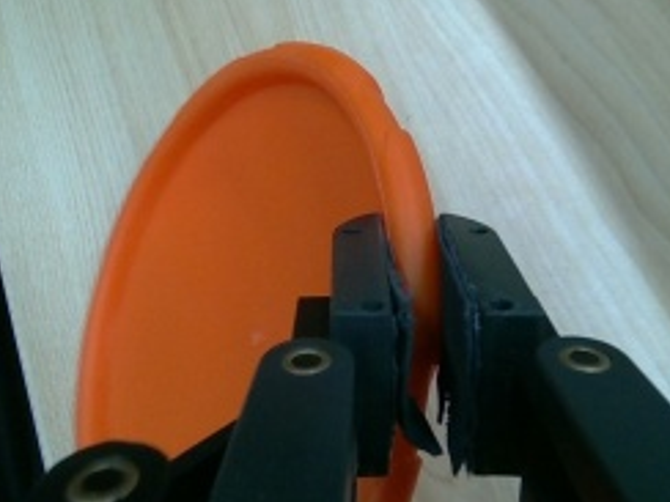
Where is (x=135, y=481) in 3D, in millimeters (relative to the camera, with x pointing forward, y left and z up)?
(58, 19, -22)

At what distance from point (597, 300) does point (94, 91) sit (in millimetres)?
208

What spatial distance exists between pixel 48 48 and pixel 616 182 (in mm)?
234

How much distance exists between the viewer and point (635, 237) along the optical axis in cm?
21.8

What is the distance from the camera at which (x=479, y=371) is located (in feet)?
0.26

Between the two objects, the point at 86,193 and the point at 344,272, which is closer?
the point at 344,272

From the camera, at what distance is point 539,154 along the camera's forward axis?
0.750 ft

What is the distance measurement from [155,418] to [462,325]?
0.14m

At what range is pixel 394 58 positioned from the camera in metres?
0.24

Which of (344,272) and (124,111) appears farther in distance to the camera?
(124,111)

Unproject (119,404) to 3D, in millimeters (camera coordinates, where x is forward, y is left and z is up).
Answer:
(196, 68, -49)

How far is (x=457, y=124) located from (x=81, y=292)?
0.15m

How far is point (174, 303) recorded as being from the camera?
195 mm

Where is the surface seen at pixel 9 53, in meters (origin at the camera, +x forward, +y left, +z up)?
(0.244, 0.132, 0.081)

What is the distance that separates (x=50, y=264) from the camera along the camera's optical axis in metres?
0.22

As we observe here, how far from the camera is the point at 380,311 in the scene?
8.0 centimetres

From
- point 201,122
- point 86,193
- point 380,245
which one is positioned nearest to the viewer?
point 380,245

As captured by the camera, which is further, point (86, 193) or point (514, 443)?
point (86, 193)

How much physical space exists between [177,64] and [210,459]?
206mm

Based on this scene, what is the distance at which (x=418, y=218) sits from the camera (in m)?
0.11

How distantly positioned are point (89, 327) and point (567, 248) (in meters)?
0.17

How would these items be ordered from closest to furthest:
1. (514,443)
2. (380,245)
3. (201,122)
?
(514,443)
(380,245)
(201,122)

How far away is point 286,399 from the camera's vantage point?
6.6 cm
